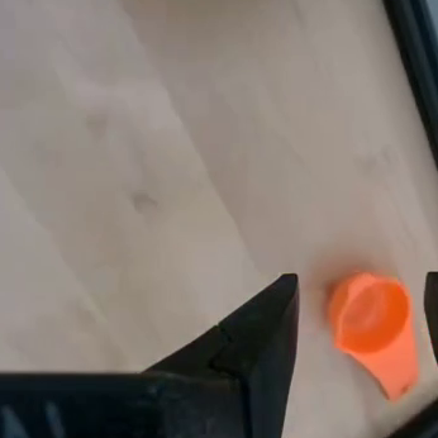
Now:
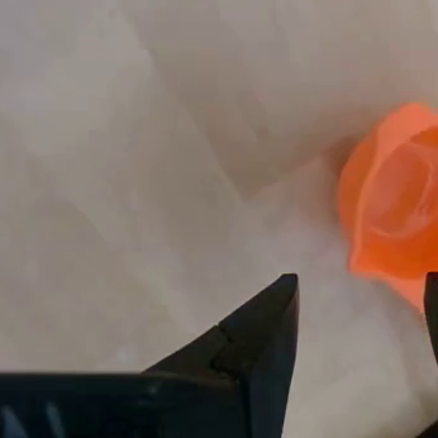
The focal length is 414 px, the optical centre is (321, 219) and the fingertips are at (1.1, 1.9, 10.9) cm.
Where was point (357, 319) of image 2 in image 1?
[334, 377]
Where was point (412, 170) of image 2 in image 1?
[367, 298]
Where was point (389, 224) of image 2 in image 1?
[355, 325]
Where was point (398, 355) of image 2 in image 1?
[359, 399]
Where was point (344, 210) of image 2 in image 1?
[333, 315]
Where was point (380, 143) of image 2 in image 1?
[354, 285]
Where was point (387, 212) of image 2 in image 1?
[355, 319]
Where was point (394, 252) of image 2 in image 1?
[356, 340]
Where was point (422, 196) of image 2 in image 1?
[371, 313]
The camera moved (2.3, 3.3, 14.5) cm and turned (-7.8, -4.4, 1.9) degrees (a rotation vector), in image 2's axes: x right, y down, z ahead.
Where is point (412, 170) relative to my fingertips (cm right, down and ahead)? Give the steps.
Match in image 1: (367, 298)
Lens distortion: small
With the camera's turn undone = (367, 298) rotated by (7.8, 4.4, -1.9) degrees = (400, 239)
Shift in y = 239 - 170 = 69 px
Pixels from centre = 239 - 219 = 20 px
Depth = (focal length · move down - pixels from centre · move ahead) / shift = (414 · 3.3 - 20 · 14.5) / 69 = (1366.2 - 290) / 69 = 1076.2 / 69 = 15.6 cm
Right of the camera = (x - centre x) · depth / focal length = (412 - 321) · 15.6 / 414 = 3.4 cm
Down from the camera = (y - centre y) · depth / focal length = (170 - 219) · 15.6 / 414 = -1.8 cm
From the fingertips = (right, down, depth) - fingertips = (3.4, -1.8, 15.6) - (1.1, 1.9, 10.9) = (2.3, -3.7, 4.7) cm
Between the fingers? no
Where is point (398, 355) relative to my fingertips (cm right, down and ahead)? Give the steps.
Match in image 1: (359, 399)
Lens distortion: small, but the point shifts too little to triangulate reliably
Depth ≈ 18.6 cm
Right of the camera = (x - centre x) · depth / focal length = (398 - 321) · 18.6 / 414 = 3.5 cm
Down from the camera = (y - centre y) · depth / focal length = (355 - 219) · 18.6 / 414 = 6.1 cm
From the fingertips = (right, down, depth) - fingertips = (3.5, 6.1, 18.6) - (1.1, 1.9, 10.9) = (2.4, 4.2, 7.7) cm
Between the fingers? no
